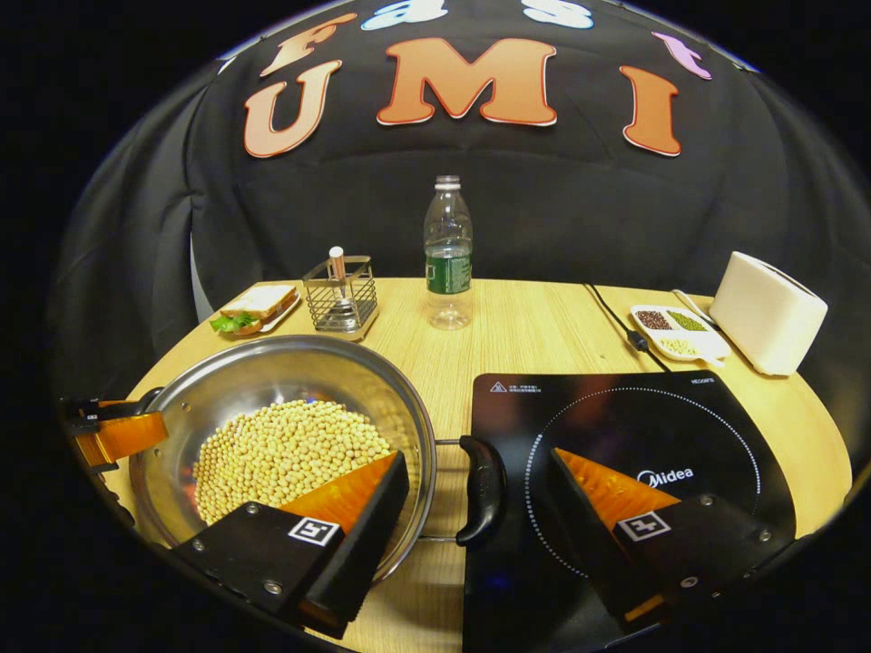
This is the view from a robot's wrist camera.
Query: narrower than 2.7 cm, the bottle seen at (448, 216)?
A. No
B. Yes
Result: A
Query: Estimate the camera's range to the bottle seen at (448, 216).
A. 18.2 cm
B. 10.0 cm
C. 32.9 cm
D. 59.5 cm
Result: C
